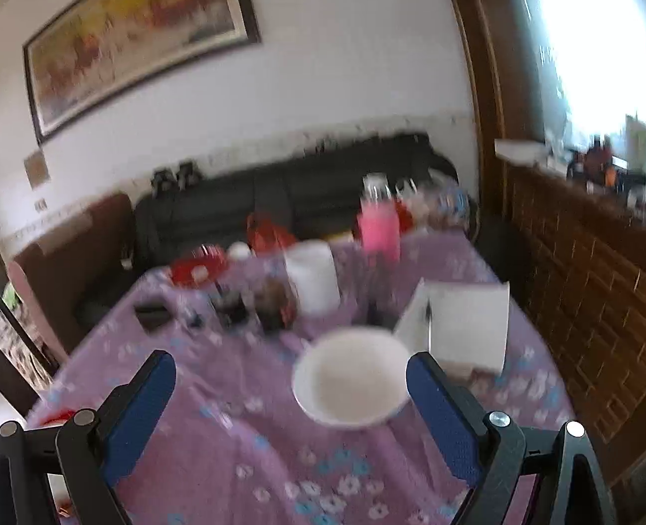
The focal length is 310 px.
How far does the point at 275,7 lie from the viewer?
1.273 m

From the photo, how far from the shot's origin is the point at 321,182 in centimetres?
153.3

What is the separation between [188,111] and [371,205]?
1524 mm

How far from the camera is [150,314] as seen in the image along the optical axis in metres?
0.618

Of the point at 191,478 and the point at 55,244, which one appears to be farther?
the point at 55,244

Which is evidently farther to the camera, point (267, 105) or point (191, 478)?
point (267, 105)

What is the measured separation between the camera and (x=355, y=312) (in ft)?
1.764

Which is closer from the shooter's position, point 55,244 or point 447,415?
point 447,415

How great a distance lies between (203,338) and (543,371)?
1.878ft

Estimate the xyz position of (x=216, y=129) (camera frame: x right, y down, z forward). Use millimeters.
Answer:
(-610, -792, 1608)

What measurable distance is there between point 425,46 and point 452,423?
6.362ft

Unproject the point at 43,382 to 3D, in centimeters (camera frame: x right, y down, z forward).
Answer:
(-166.5, 73.5, 115.3)

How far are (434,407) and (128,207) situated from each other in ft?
7.087

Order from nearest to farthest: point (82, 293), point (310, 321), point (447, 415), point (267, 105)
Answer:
1. point (447, 415)
2. point (310, 321)
3. point (82, 293)
4. point (267, 105)

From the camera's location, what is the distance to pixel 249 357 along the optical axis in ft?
1.550

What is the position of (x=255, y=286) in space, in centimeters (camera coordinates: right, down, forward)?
(-14.7, 5.3, 65.8)

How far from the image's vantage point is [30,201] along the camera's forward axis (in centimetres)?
170.7

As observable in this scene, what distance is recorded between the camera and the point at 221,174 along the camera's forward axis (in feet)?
5.664

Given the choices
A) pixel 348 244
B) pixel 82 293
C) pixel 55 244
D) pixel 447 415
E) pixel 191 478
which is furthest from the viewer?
pixel 82 293

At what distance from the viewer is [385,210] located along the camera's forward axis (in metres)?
0.588

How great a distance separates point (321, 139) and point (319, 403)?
1570 millimetres

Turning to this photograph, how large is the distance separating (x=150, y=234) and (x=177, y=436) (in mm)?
1541

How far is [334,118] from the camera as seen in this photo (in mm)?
1605
